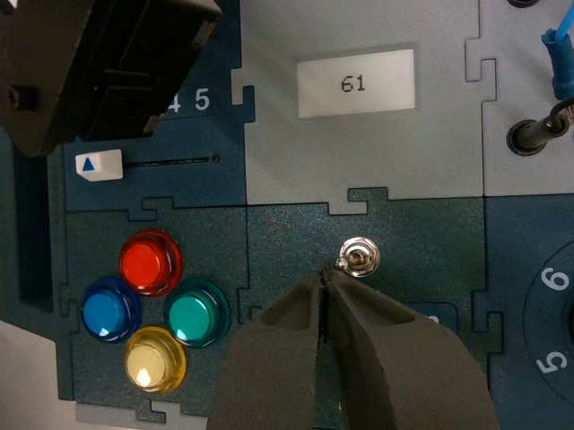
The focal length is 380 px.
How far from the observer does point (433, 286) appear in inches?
6.03

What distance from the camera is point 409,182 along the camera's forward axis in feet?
0.51

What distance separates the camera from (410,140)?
0.510 feet

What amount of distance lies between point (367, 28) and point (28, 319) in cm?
22.4

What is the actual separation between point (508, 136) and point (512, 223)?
3.4 cm

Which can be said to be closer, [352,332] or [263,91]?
[352,332]

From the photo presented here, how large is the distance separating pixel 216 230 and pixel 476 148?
117 mm

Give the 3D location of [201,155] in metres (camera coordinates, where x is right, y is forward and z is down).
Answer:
(-0.040, 0.180, -0.028)

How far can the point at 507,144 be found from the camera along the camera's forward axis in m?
0.15

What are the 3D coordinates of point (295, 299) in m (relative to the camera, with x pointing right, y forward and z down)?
(0.002, 0.091, 0.020)

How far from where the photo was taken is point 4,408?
325 mm

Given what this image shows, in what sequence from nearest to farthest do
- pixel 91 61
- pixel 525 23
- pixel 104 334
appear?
pixel 91 61, pixel 525 23, pixel 104 334

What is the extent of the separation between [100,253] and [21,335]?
0.19 meters

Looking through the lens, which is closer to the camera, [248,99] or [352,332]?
[352,332]

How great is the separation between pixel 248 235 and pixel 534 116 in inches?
4.96

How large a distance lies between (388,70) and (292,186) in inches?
2.50

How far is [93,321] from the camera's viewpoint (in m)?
0.19

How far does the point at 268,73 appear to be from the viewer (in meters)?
0.17

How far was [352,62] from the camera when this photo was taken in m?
0.16

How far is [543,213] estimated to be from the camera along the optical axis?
14.2 cm

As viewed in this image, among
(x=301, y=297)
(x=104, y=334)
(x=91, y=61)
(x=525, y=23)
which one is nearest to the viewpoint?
(x=91, y=61)

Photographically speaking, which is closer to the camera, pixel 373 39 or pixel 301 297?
pixel 301 297

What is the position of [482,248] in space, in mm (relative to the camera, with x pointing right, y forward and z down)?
(78, 148, 13)
